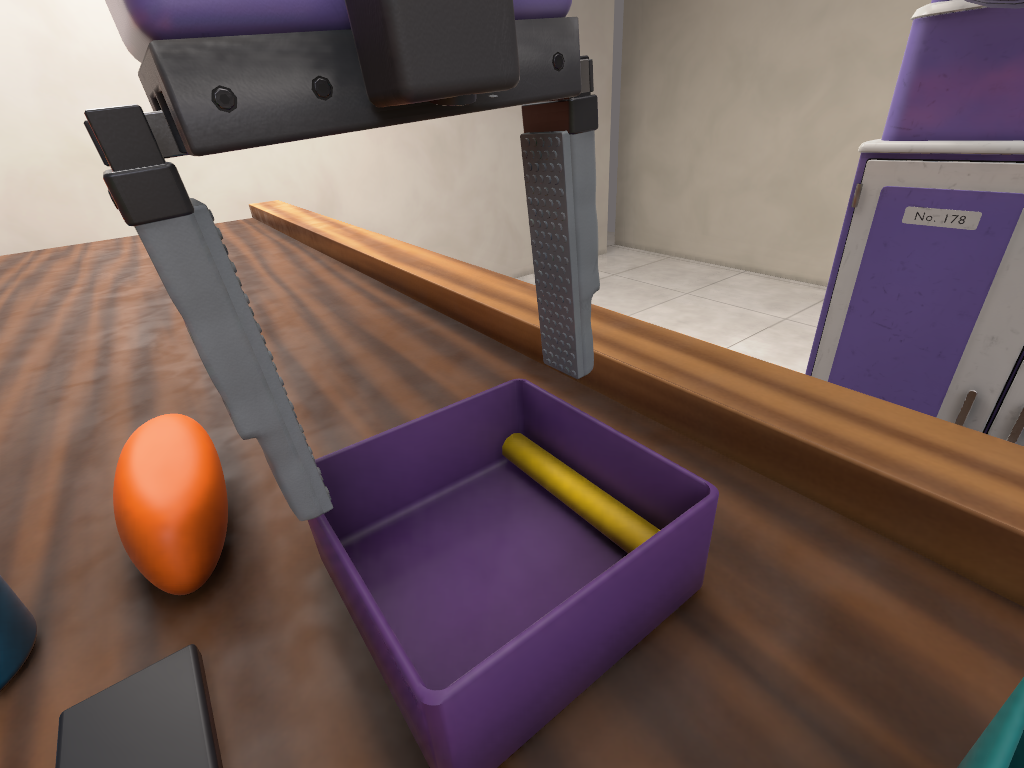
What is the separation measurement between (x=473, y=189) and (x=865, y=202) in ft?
8.686

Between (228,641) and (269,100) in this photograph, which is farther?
(228,641)

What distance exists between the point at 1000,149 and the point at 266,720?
34.37 inches

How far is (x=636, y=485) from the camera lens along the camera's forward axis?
21.0cm

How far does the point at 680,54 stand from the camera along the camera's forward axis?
321.4 cm

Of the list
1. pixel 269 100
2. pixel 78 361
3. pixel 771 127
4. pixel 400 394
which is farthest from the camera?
pixel 771 127

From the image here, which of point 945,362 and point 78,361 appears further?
point 945,362

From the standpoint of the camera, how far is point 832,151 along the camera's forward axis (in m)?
2.717

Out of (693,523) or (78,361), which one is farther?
(78,361)

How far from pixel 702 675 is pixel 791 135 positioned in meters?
3.460

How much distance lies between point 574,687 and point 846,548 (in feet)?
0.449

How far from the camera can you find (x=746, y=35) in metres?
2.869

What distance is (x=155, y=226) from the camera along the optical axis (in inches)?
4.34

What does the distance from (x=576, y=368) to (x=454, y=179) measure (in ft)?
9.954

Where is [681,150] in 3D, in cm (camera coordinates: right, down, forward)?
(117.8, -162.3, 342.9)

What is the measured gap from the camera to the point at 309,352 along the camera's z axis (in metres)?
0.431

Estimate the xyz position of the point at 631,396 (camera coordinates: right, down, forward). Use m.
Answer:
(0.076, 0.008, 0.315)

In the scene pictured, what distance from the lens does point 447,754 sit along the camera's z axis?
12.8cm

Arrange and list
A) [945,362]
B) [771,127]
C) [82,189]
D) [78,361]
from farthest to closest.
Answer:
1. [771,127]
2. [82,189]
3. [945,362]
4. [78,361]

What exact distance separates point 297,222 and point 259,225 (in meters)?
0.242

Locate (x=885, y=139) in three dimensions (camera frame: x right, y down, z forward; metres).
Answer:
(0.514, -0.336, 0.678)

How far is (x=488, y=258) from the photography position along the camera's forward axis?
331.0cm

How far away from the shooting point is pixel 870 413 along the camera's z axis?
24.6 cm
